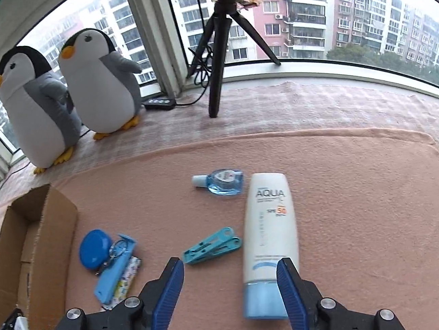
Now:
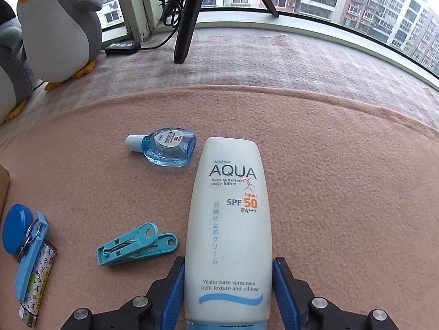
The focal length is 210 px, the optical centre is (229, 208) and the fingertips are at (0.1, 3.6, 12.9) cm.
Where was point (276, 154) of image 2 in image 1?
[297, 179]
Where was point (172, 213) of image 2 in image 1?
[234, 225]
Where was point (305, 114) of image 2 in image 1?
[312, 148]
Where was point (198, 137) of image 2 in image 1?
[243, 174]
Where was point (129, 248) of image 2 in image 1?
[212, 246]
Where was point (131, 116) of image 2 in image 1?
[189, 162]
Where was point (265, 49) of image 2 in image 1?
[276, 97]
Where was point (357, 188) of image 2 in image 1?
[355, 193]
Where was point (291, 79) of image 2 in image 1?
[299, 121]
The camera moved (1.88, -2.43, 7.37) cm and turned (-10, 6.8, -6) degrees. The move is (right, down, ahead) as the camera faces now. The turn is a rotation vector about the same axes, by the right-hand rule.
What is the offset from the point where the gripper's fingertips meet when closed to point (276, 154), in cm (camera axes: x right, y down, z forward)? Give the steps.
In image 1: (297, 179)
Lens distortion: small
Without the rotation = (297, 179) rotated by (10, -6.8, 6) degrees = (277, 148)
Disparity in y = 148 - 154 = -6 px, too small to triangulate
Depth by eye ~ 15.3 cm
Right of the camera ~ 3.6 cm
Down from the camera ~ -4.0 cm
From the fingertips = (right, down, depth) - fingertips = (3.6, -4.0, 15.3) - (0.1, 3.6, 12.9) = (3.5, -7.6, 2.4) cm
Between the fingers? no
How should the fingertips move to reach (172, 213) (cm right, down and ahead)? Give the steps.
In image 1: (234, 225)
Lens distortion: small
Without the rotation = (234, 225) rotated by (10, -6.8, 6) degrees = (209, 187)
Disparity in x = 209 - 172 = 37 px
Pixels from centre = 209 - 229 = -20 px
Depth = (focal length * move right - pixels from centre * move ahead) / disparity = (210 * 1.88 - (-20) * 7.37) / 37 = (394.8 - (-147.4)) / 37 = 542.2 / 37 = 14.7 cm
Right of the camera = (x - centre x) * depth / focal length = (172 - 229) * 14.7 / 210 = -4.0 cm
Down from the camera = (y - centre y) * depth / focal length = (213 - 208) * 14.7 / 210 = 0.3 cm
From the fingertips = (right, down, depth) - fingertips = (-4.0, 0.3, 14.7) - (0.1, 3.6, 12.9) = (-4.1, -3.3, 1.8) cm
Between the fingers? no
